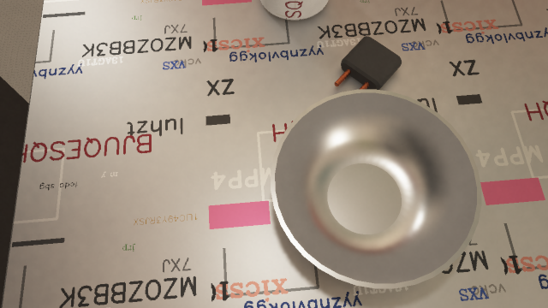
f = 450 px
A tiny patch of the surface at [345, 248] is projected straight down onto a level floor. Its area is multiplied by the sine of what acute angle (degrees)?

About 55°.

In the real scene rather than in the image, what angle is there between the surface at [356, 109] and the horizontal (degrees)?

About 63°.

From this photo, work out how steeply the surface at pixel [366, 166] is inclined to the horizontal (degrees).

About 1°.

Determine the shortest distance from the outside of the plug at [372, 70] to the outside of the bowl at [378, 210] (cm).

About 2.6 cm.

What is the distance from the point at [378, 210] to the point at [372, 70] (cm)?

About 11.5 cm.

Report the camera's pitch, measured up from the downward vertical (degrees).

About 22°.

